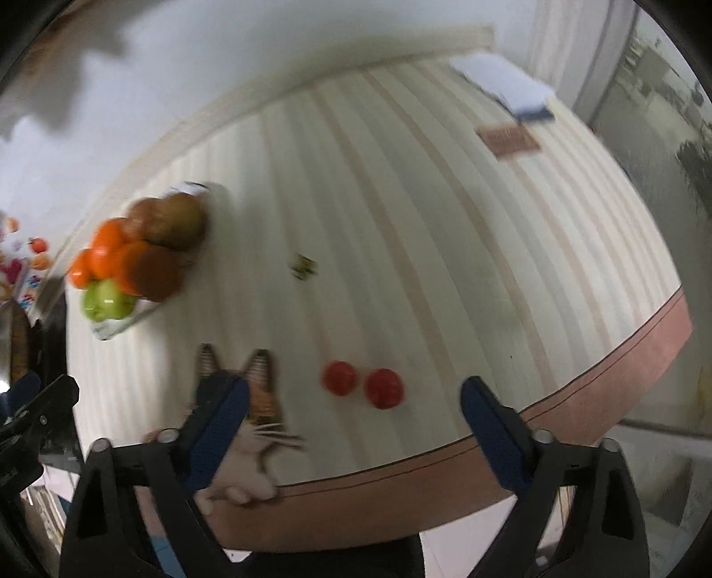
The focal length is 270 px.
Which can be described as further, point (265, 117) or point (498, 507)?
point (265, 117)

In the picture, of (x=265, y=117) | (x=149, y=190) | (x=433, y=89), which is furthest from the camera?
(x=149, y=190)

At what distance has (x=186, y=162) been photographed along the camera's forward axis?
0.321 meters

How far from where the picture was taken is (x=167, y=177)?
0.326 meters

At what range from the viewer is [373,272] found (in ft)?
0.735

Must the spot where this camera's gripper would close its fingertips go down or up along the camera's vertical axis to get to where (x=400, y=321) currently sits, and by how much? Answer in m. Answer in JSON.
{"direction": "up", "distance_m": 0.021}

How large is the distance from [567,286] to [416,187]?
0.165 m

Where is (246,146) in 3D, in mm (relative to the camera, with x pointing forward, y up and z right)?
(295, 200, -138)

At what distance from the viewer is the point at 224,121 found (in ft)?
1.048

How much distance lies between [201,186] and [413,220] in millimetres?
233

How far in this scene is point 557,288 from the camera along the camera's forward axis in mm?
189

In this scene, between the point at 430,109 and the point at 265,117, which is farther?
the point at 265,117

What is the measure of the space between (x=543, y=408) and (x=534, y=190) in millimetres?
202

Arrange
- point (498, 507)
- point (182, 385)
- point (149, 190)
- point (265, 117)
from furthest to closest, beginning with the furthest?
1. point (149, 190)
2. point (265, 117)
3. point (182, 385)
4. point (498, 507)

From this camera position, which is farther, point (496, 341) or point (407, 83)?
point (407, 83)

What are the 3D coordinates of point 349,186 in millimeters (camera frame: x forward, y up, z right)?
(248, 111, -3)

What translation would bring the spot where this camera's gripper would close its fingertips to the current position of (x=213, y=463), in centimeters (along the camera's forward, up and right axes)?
(-6.0, -1.6, -4.7)

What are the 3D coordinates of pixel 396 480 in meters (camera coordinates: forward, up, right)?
(0.182, -0.141, 0.034)

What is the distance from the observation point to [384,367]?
8.08 inches

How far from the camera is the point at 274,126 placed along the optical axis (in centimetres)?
29.4

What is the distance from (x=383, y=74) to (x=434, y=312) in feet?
1.113

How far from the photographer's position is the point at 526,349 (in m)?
0.185

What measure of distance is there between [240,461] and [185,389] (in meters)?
0.095

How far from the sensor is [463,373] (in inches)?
7.57

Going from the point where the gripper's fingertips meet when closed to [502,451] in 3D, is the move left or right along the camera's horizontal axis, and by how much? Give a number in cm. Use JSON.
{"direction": "right", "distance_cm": 4.6}

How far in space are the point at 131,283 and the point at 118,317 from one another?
73mm

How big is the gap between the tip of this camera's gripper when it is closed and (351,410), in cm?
8.8
